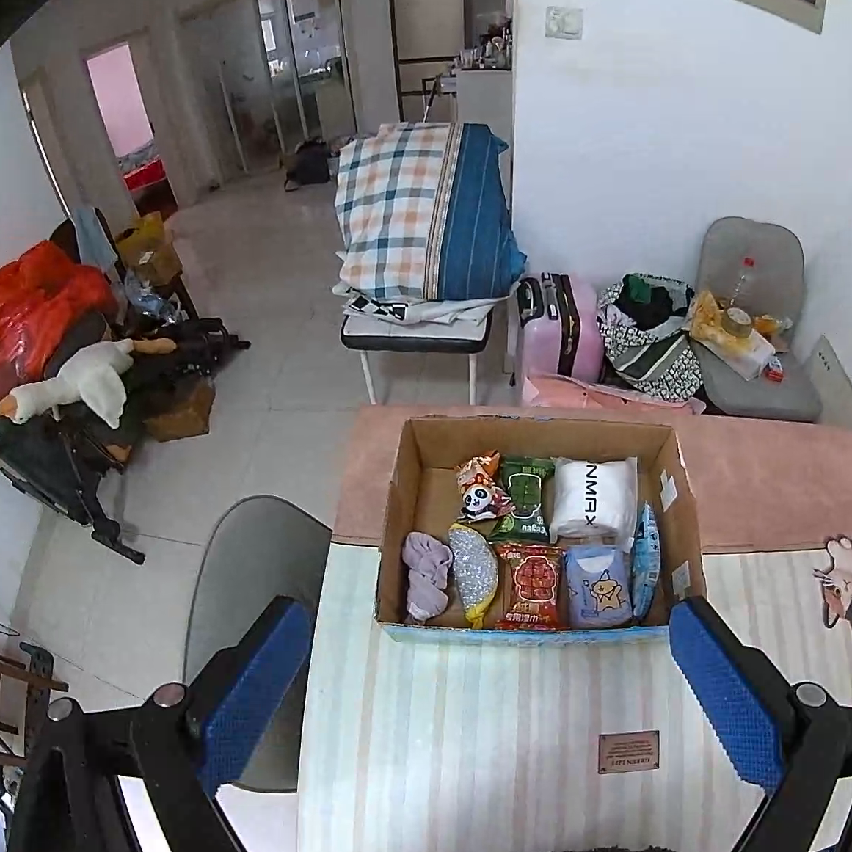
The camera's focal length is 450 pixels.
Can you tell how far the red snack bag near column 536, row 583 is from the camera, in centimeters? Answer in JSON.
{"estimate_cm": 49.7}

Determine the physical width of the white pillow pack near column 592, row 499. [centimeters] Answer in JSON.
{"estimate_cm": 10.7}

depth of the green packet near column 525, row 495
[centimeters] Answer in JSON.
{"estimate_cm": 54.7}

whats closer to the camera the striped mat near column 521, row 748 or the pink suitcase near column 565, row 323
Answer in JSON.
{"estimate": "striped mat"}

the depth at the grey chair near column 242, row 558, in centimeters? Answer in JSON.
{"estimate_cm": 45.8}

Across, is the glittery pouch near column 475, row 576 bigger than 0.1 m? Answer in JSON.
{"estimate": false}

